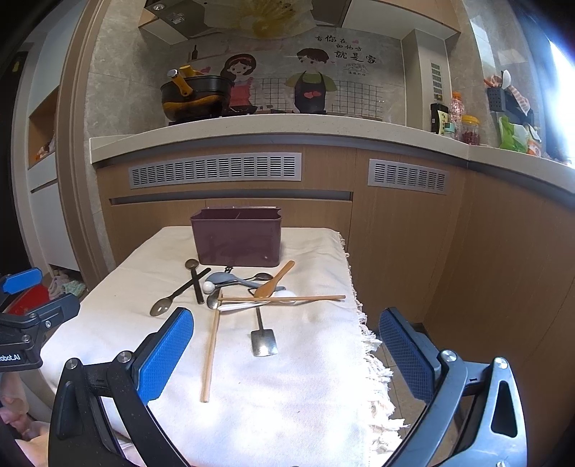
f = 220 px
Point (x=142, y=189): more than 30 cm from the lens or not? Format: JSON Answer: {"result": true}
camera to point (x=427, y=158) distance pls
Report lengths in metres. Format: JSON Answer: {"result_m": 0.538}
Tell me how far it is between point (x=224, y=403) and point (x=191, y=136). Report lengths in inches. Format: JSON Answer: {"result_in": 24.5}
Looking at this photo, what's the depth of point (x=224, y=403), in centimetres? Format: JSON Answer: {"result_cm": 18.6}
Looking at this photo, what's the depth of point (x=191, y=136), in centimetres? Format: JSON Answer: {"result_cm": 53.4}
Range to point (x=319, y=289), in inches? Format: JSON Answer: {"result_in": 14.9}
